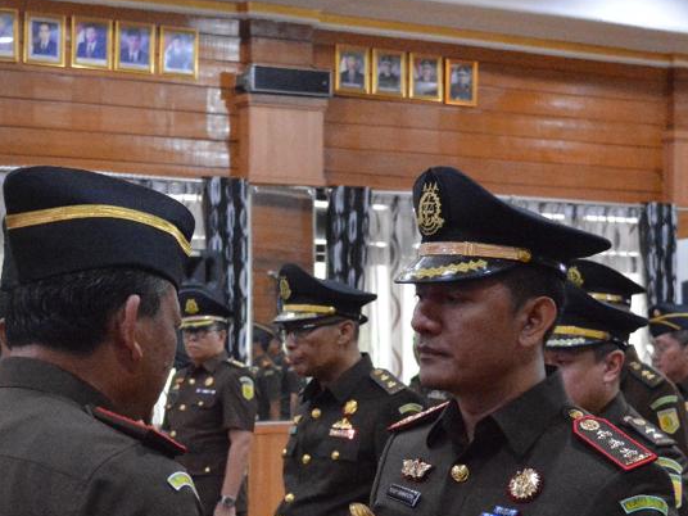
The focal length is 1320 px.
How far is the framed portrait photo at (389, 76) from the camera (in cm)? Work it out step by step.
Edge pixels: (389, 50), (389, 96)
True size ≈ 35.6 cm
Size in pixels = 96 - 50 = 46 px
Distance = focal length · true size / size in pixels = 1320 · 35.6 / 46 = 1021.6 cm
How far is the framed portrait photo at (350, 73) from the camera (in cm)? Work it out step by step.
Edge pixels: (352, 46), (352, 94)
True size ≈ 36.4 cm
Size in pixels = 94 - 46 = 48 px
Distance = focal length · true size / size in pixels = 1320 · 36.4 / 48 = 1001.0 cm
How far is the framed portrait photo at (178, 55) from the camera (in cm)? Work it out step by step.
Edge pixels: (179, 29), (179, 76)
True size ≈ 33.9 cm
Size in pixels = 76 - 29 = 47 px
Distance = focal length · true size / size in pixels = 1320 · 33.9 / 47 = 952.1 cm
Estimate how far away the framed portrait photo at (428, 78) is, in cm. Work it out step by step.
Edge pixels: (426, 55), (426, 101)
True size ≈ 35.9 cm
Size in pixels = 101 - 55 = 46 px
Distance = focal length · true size / size in pixels = 1320 · 35.9 / 46 = 1030.2 cm
